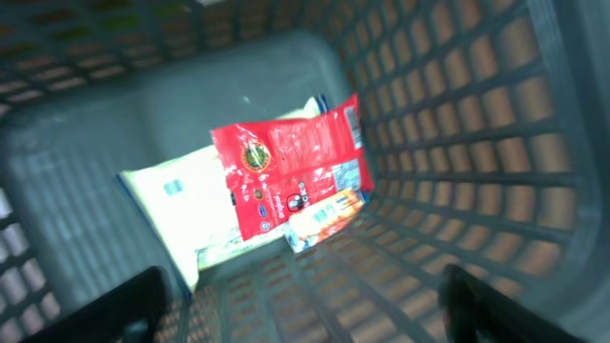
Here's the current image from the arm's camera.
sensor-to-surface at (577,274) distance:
16.4 centimetres
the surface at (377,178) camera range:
36.8 centimetres
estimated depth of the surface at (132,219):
31.8 centimetres
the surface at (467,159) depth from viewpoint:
24.2 centimetres
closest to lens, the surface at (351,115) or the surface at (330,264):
The surface at (330,264)
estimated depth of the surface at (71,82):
27.8 centimetres
